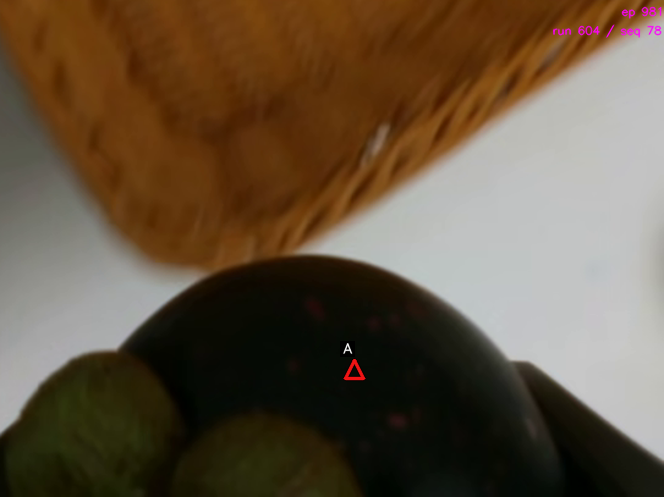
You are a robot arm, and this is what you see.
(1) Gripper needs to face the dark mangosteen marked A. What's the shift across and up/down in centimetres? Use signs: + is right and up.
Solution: (0.5, 2.8)
